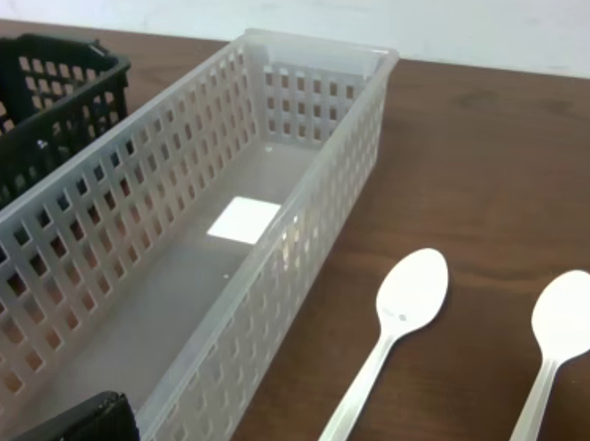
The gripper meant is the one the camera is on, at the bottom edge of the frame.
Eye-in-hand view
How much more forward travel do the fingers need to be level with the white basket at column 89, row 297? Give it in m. 0.180
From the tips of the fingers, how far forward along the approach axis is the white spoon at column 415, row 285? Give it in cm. 20.7
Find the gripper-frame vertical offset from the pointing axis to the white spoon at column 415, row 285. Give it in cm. 8.2 down
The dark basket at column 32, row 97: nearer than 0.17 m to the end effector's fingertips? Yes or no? No
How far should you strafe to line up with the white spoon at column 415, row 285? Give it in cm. 2.8 right
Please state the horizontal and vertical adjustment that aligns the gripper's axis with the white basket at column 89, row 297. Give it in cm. 16.0 left, 7.7 down
